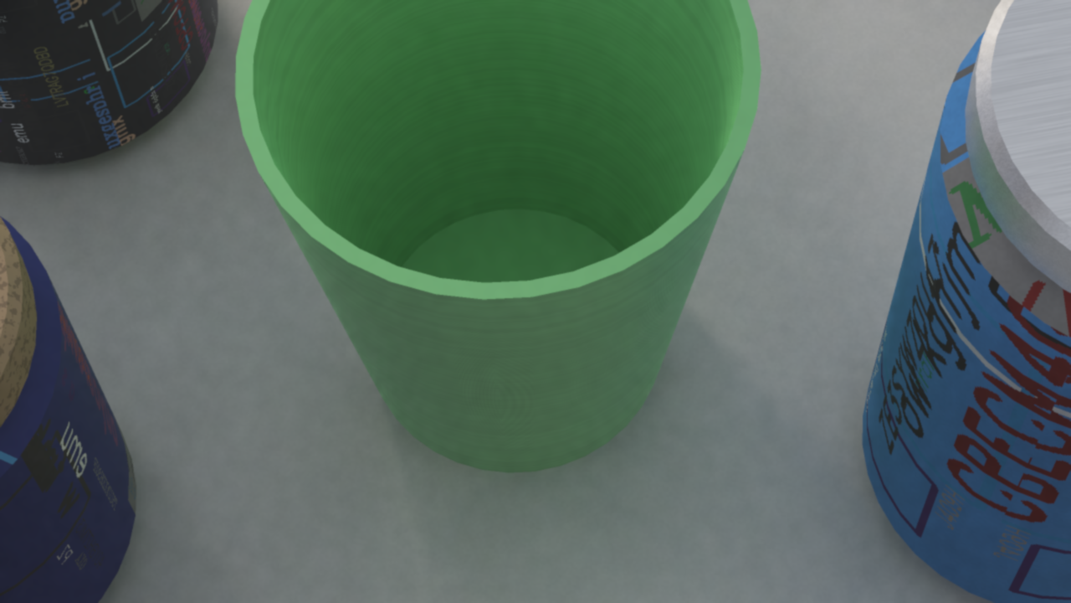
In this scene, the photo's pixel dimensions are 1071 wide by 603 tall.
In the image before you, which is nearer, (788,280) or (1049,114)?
(1049,114)

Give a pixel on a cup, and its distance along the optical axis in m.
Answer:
[502,196], 0.495 m

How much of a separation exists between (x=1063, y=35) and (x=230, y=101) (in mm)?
222

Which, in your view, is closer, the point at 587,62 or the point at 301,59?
the point at 301,59

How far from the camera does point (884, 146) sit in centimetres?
50.8

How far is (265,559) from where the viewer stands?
46.9 cm

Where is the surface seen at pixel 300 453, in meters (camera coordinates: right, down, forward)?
(-0.049, 0.032, 0.479)

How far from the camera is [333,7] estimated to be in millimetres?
421

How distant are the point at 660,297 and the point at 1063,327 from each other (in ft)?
0.261

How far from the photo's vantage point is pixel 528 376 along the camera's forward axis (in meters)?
0.413

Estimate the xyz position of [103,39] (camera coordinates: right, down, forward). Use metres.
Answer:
(-0.089, -0.054, 0.471)

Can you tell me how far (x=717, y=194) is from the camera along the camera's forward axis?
38.1 centimetres

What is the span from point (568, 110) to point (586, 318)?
8.7cm

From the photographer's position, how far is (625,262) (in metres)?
0.375

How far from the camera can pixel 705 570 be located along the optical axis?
1.529 feet

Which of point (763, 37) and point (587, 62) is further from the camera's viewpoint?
point (763, 37)

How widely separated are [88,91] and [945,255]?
198 mm

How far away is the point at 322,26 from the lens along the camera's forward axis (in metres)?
0.421
